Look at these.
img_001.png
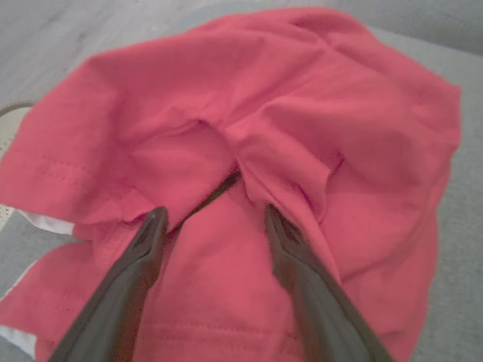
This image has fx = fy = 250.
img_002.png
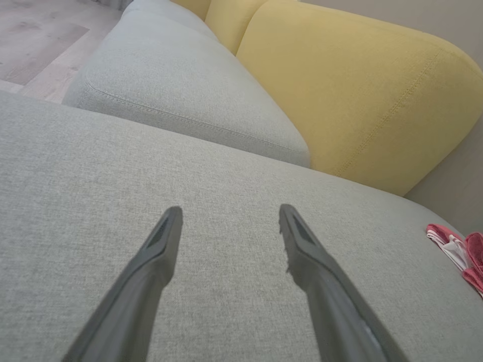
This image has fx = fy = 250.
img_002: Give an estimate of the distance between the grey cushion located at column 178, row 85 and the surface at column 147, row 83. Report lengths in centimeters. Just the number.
6.8
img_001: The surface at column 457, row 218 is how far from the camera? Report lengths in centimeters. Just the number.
13.4
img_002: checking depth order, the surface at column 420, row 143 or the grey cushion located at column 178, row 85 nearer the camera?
grey cushion located at column 178, row 85
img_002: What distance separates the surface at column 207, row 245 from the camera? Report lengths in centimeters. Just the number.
18.1
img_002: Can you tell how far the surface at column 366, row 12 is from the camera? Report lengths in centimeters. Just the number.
106.1
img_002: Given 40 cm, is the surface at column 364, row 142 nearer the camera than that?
no
